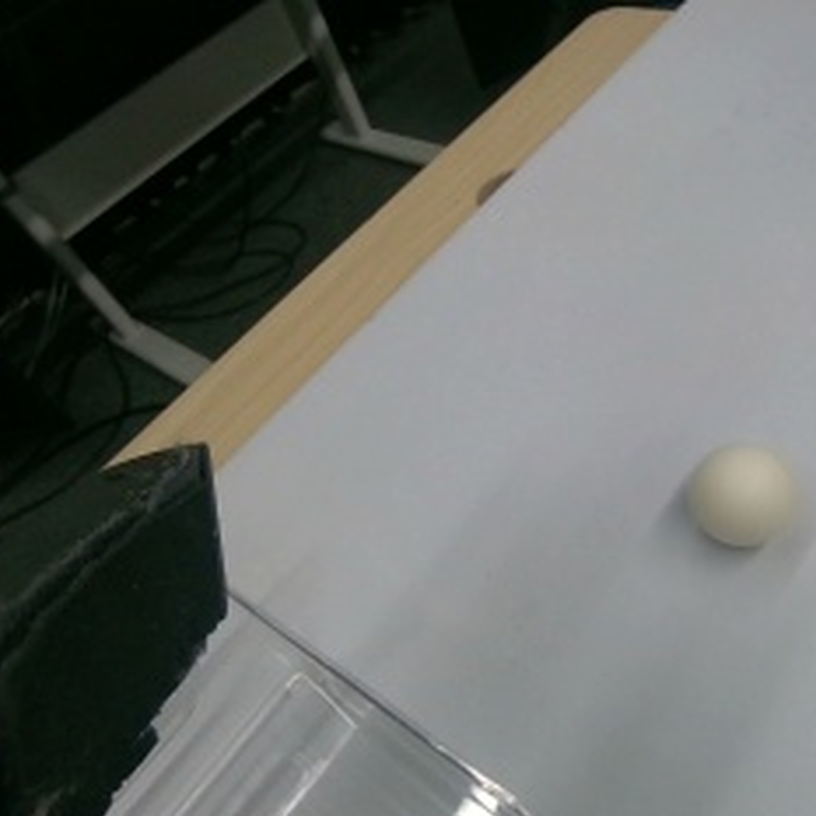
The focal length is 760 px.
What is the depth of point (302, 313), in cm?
50.1
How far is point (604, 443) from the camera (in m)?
0.357
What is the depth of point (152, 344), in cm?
160.3
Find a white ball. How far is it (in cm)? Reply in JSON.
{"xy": [744, 492], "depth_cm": 28.3}
